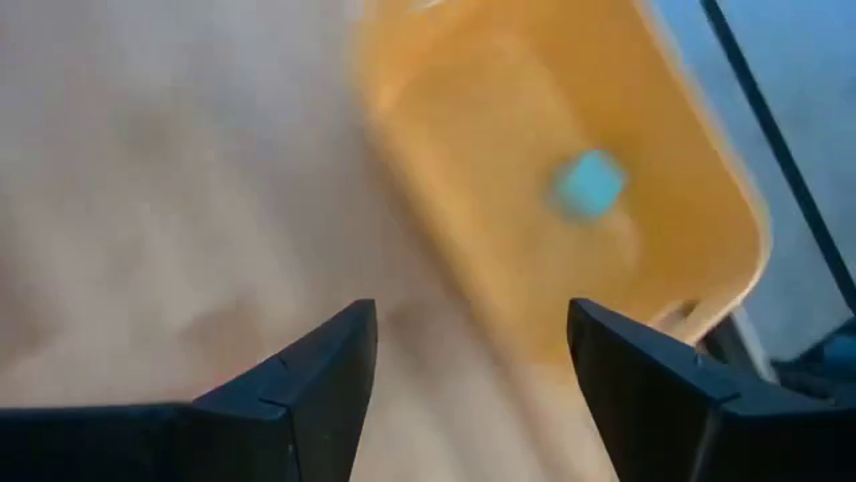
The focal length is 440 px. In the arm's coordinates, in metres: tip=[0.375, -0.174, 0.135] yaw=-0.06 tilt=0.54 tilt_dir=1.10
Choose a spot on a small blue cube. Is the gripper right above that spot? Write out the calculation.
Small blue cube: at (593, 180)
Where the gripper would land: (400, 307)
Gap right in the picture: about 0.104 m
Gap up in the picture: about 0.071 m
Picture right, in the arm's axes = (cos(yaw), sin(yaw)) = (cos(-0.06), sin(-0.06)) = (0.998, -0.060)
Picture up, in the arm's axes = (-sin(yaw), cos(yaw)) = (0.060, 0.998)
Move = gap right * picture right + gap up * picture up = 0.104 * (0.998, -0.060) + 0.071 * (0.060, 0.998) = (0.108, 0.065) m
Goal = tip + move = (0.375, -0.174) + (0.108, 0.065) = (0.483, -0.109) m
Length of the move = sqrt(0.108^2 + 0.065^2) = 0.126 m
Lined up (within 0.02 m)? 0.126 >= 0.02, so no
